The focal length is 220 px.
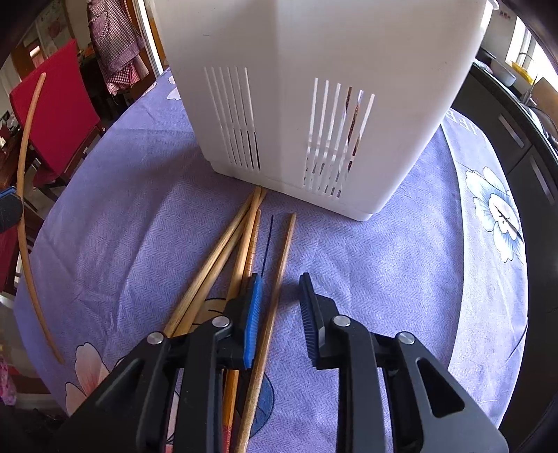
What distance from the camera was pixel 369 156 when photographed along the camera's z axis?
0.090m

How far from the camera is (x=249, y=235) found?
0.455ft

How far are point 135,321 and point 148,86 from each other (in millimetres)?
1303

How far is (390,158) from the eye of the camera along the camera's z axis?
8.4 centimetres

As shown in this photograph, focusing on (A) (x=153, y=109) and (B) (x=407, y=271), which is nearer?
(B) (x=407, y=271)

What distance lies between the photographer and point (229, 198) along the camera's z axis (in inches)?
6.16

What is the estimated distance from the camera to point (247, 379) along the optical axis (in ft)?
0.341

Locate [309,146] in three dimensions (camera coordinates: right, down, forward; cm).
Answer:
(1.6, -4.2, 10.2)

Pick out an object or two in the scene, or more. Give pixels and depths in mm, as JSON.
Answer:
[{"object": "loose chopsticks", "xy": [223, 250], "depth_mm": 137}]

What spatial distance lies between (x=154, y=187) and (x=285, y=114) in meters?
0.136

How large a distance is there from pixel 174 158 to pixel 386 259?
7.84 inches

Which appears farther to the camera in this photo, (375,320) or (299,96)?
(375,320)

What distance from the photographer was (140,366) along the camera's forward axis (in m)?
0.053

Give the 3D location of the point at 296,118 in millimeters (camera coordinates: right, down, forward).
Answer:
(9, -51, 88)

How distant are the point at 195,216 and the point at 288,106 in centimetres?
10.4

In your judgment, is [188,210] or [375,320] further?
[188,210]

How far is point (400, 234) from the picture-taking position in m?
0.141

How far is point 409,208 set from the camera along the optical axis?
0.493 feet
